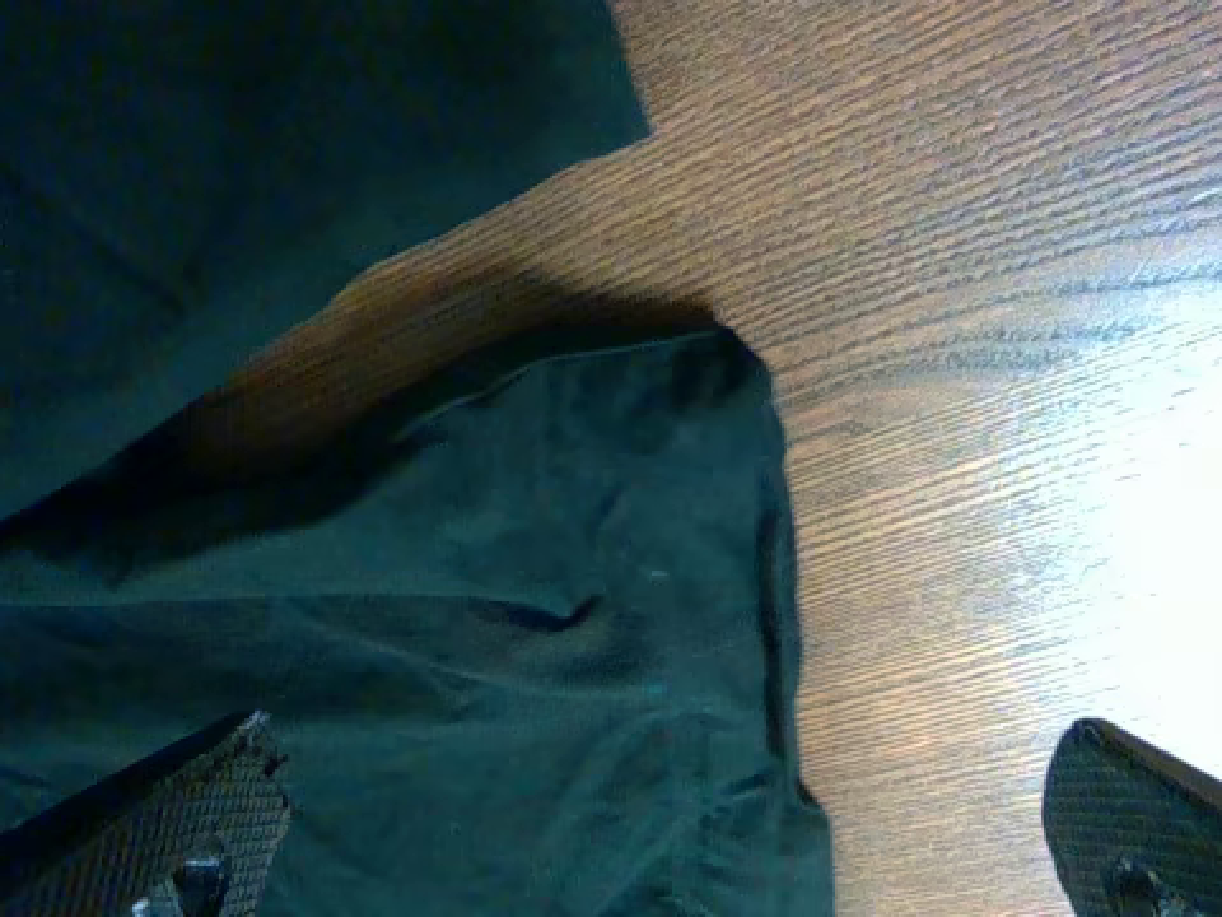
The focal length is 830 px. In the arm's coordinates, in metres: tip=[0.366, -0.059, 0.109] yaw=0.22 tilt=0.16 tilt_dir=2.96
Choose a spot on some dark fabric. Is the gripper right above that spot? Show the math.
Dark fabric: at (148, 164)
Where the gripper would land: (733, 438)
Gap right in the picture ≈ -0.133 m
Gap up in the picture ≈ 0.060 m
Picture right, in the arm's axes = (cos(yaw), sin(yaw)) = (cos(0.22), sin(0.22)) = (0.976, 0.218)
Picture up, in the arm's axes = (-sin(yaw), cos(yaw)) = (-0.218, 0.976)
Move = gap right × picture right + gap up × picture up = -0.133 × (0.976, 0.218) + 0.060 × (-0.218, 0.976) = (-0.143, 0.030) m
Goal = tip + move = (0.366, -0.059) + (-0.143, 0.030) = (0.223, -0.029) m
Length of the move = √((-0.143)² + 0.030²) = 0.146 m
Lined up (within 0.02 m)? 0.146 ≥ 0.02, so no
